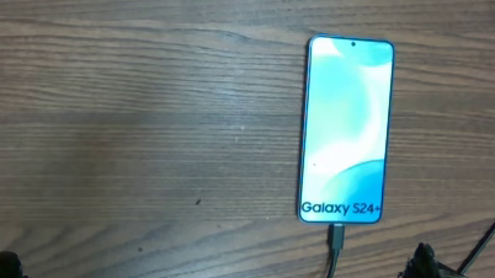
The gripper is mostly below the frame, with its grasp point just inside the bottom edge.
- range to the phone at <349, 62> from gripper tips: 28 cm
